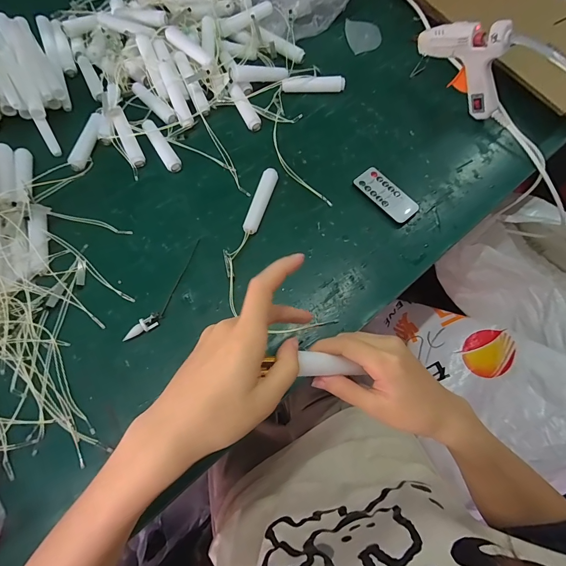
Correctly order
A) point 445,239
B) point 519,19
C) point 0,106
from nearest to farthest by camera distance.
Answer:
point 445,239 < point 0,106 < point 519,19

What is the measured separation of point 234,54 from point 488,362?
656 millimetres

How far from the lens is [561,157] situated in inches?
49.82

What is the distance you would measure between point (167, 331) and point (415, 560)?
0.30 metres

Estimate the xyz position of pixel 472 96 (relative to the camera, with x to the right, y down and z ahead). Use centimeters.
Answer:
(26.2, -25.8, 46.4)

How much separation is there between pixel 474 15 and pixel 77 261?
0.76 m

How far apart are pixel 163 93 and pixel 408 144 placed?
0.35 metres

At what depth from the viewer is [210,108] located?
18.92 inches

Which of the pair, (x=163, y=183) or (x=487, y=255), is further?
(x=487, y=255)

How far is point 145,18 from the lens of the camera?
48.7 centimetres

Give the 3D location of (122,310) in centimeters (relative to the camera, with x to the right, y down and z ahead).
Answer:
(-18.1, 3.1, 37.6)

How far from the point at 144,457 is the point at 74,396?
198 millimetres

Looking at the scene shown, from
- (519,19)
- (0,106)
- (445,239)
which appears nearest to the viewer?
(445,239)

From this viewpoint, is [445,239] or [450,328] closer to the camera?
[445,239]

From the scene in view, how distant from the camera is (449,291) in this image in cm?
73.3

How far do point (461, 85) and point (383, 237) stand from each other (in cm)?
26.8

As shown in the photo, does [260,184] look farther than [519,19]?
No

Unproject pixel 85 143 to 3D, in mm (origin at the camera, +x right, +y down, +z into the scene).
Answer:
(-262, -185, 444)

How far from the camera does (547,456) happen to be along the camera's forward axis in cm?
46.6

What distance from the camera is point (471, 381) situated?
0.59 metres

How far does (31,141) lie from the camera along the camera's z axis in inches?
17.68

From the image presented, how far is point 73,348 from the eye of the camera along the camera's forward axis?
0.36 m

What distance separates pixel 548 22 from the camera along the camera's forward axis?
0.52 metres
